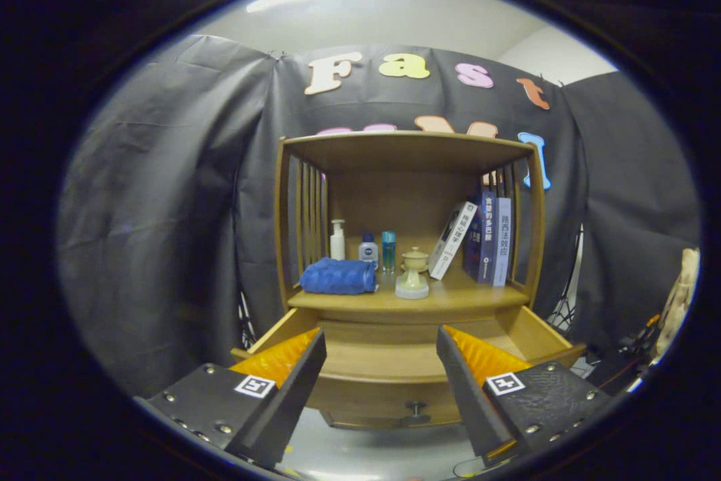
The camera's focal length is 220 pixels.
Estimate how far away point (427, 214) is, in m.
0.74
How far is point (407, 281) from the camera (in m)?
0.47
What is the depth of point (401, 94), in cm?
68.8
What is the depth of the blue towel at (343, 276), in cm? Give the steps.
Physical size ≈ 16.4 cm
Edges: (303, 274), (375, 278)
Apparent size = √((375 - 303)² + (278 - 274)²) = 72 px
Depth = focal length · physical size / apparent size = 220 · 16.4 / 72 = 50.1 cm
